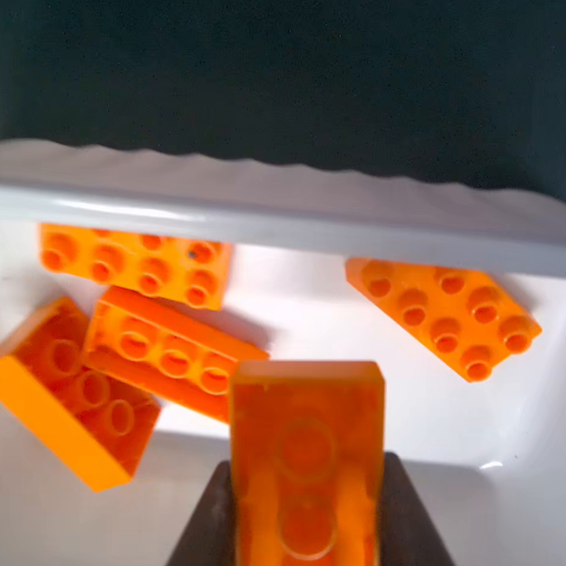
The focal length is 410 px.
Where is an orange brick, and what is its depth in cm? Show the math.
Position in the image: (89, 416)
Endpoints: (15, 331), (141, 457)
Apparent size = √((141 - 15)² + (457 - 331)²) = 178 px
True size ≈ 6.2 cm
Distance from the camera = focal length × true size / apparent size = 410 × 6.2 / 178 = 14.3 cm
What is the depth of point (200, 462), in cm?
17.4
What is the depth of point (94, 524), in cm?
15.4
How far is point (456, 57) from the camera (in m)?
0.12
